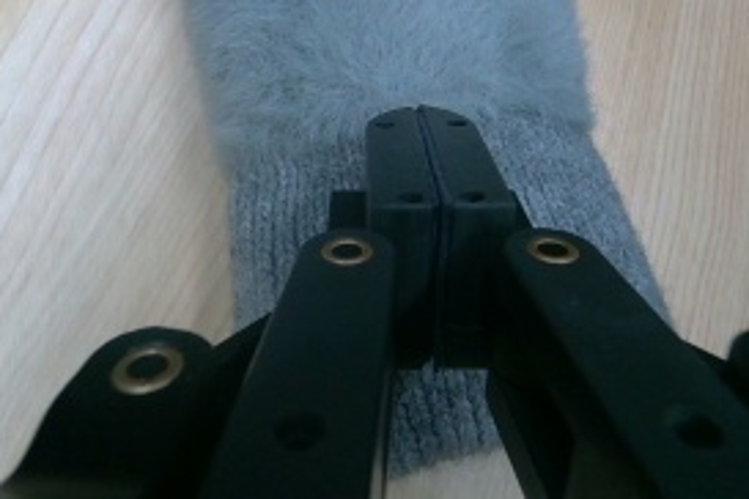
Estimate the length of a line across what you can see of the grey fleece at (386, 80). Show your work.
True size ~ 9.3 cm
Edges: (212, 110), (580, 48)
Apparent size = sqrt((580 - 212)**2 + (110 - 48)**2) = 373 px
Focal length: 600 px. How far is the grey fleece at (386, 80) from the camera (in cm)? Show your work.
Distance from the camera = focal length * true size / apparent size = 600 * 9.3 / 373 = 15.0 cm
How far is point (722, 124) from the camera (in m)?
0.16
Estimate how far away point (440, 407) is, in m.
0.10
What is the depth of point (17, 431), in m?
0.11
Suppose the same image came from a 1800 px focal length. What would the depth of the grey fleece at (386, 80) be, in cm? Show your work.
Distance from the camera = focal length * true size / apparent size = 1800 * 9.3 / 373 = 44.9 cm
